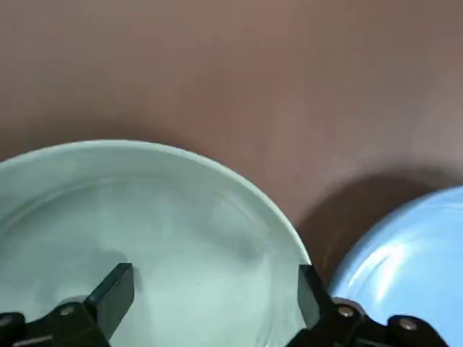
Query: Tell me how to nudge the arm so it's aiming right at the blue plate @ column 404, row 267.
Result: right by 11.8 centimetres, then down by 1.0 centimetres
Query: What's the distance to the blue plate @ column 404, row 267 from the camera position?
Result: 17.9 centimetres
